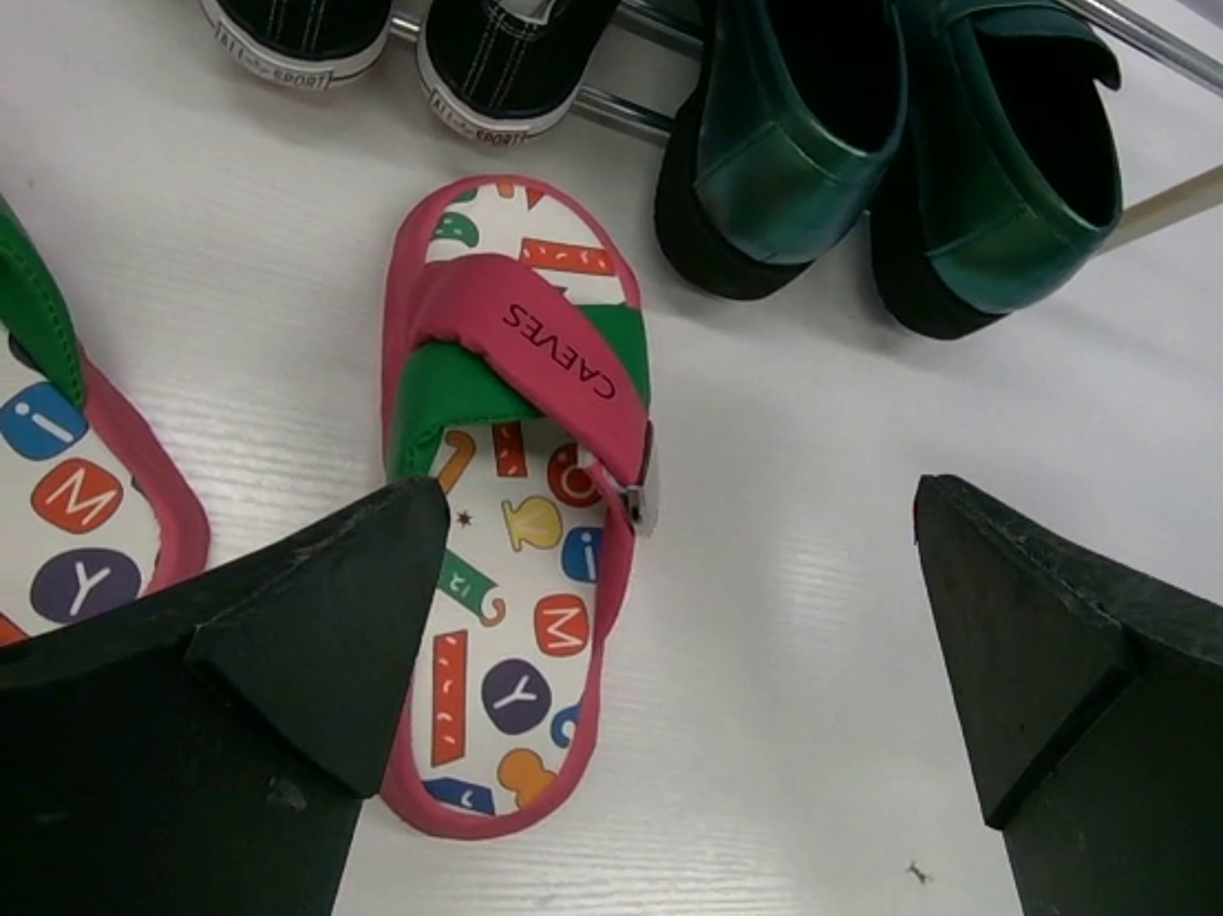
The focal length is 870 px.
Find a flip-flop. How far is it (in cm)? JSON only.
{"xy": [519, 497], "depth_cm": 33.1}
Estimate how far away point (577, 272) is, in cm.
35.9
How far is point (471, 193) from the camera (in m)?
0.346
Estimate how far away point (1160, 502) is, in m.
0.540
